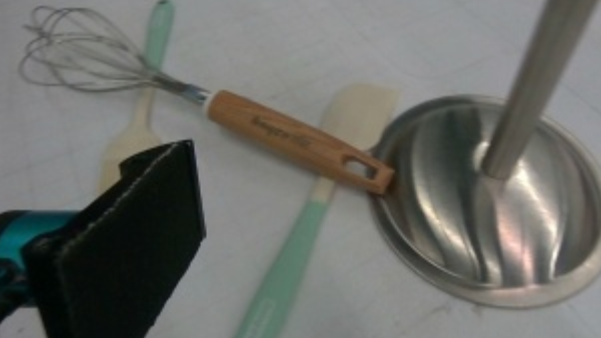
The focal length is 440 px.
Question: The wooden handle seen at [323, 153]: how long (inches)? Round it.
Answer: 5 in

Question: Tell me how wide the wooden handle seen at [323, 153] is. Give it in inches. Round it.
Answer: 1 in

